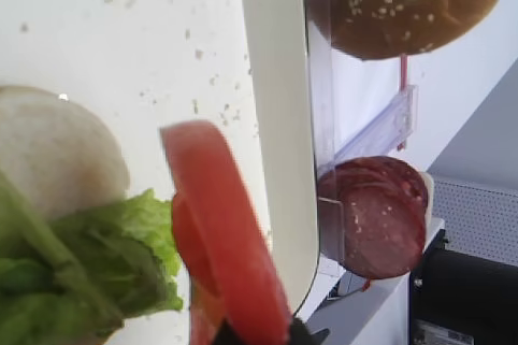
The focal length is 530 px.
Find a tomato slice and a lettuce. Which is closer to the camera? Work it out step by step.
Tomato slice: at (221, 246), depth ≈ 9.5 cm
Lettuce: at (34, 253), depth ≈ 13.2 cm
Depths: 9.5 < 13.2
Closer: tomato slice
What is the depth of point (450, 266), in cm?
45.2
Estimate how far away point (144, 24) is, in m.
0.175
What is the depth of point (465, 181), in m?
1.746
